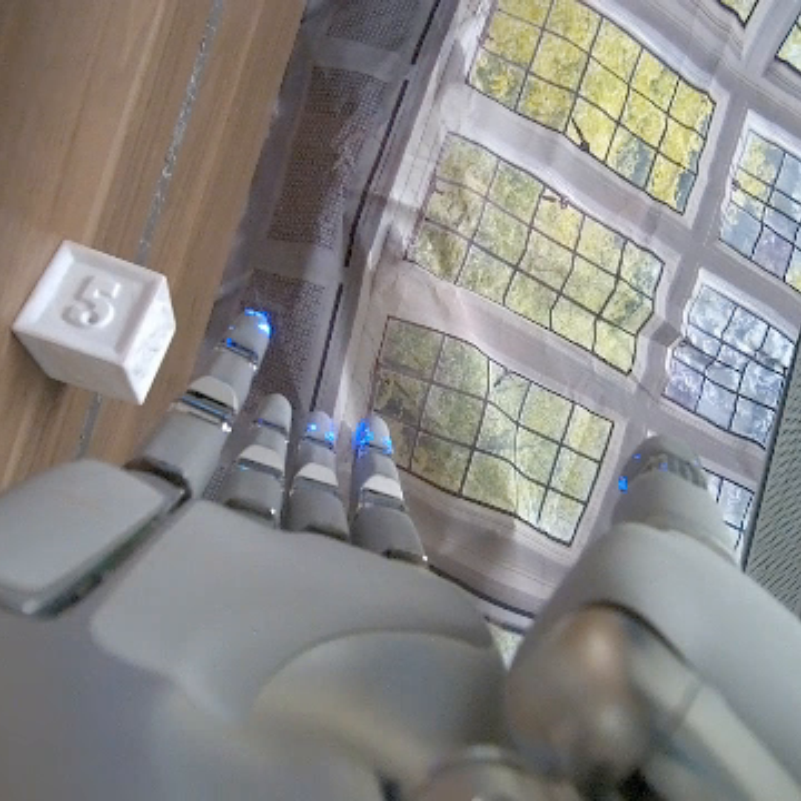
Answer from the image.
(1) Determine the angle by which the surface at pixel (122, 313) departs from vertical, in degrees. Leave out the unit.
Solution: 2
